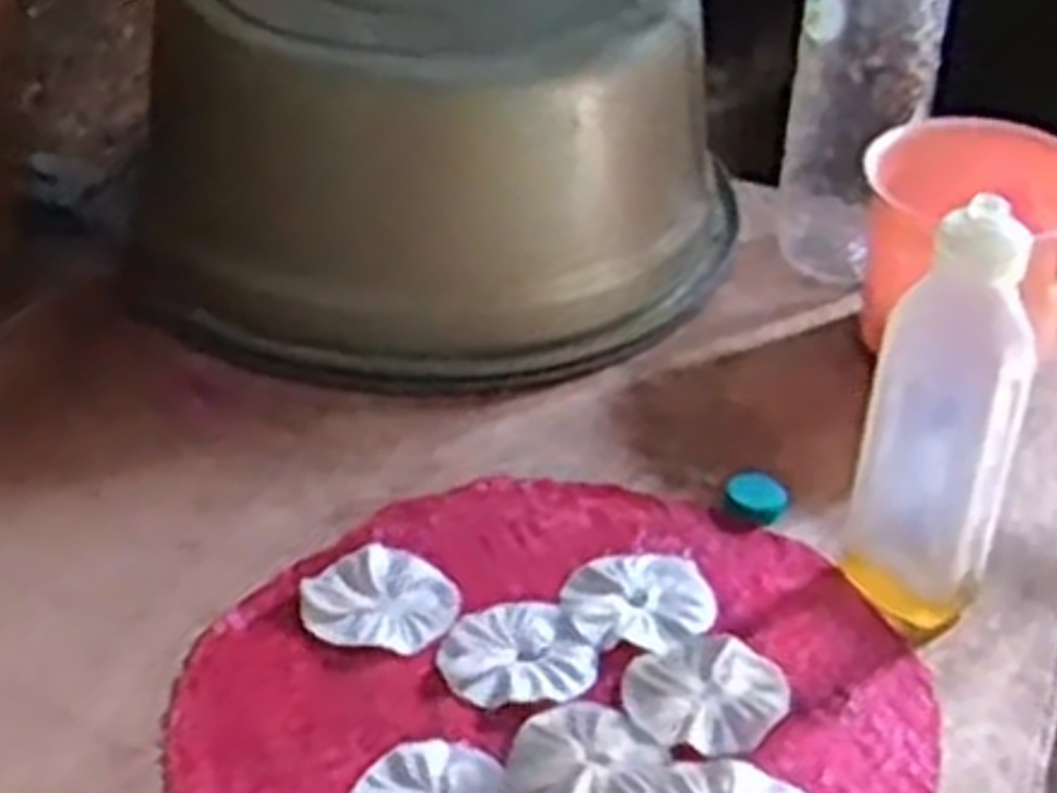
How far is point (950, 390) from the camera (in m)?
0.81
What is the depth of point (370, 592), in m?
0.87
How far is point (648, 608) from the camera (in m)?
0.88
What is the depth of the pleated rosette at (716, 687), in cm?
82.8
